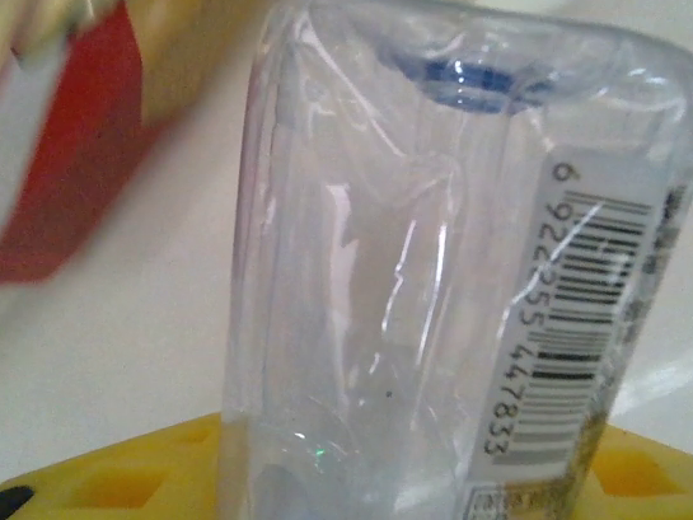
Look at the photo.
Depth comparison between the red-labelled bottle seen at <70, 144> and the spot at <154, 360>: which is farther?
spot at <154, 360>
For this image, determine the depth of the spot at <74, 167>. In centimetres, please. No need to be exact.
12
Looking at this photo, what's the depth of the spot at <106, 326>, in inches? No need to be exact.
6
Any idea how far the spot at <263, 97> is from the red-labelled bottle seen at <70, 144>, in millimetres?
60
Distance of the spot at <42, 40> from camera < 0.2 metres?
Yes
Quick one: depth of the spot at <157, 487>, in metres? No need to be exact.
0.07
